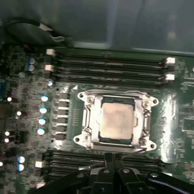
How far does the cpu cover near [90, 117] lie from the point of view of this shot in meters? 0.20 meters
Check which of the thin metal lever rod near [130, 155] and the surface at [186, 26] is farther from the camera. the thin metal lever rod near [130, 155]
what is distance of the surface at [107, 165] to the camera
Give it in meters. 0.13 meters
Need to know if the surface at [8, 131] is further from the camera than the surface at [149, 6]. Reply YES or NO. YES
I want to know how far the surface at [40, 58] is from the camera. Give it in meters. 0.22 meters
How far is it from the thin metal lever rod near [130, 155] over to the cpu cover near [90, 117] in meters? 0.07 meters
